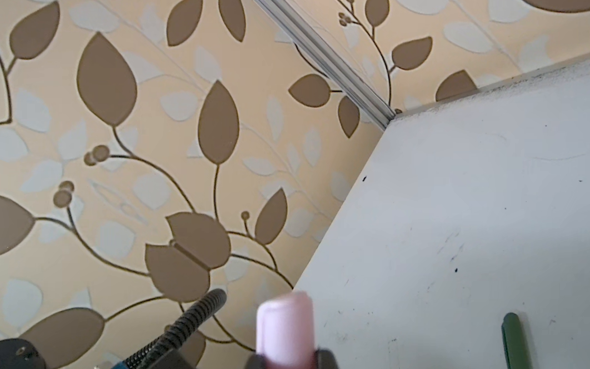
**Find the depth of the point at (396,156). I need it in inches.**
26.9 inches

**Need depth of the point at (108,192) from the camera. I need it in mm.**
647 millimetres

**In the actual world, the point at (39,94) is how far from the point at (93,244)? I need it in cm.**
25.3 centimetres

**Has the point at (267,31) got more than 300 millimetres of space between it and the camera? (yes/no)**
Yes

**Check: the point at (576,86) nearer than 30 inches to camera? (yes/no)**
Yes

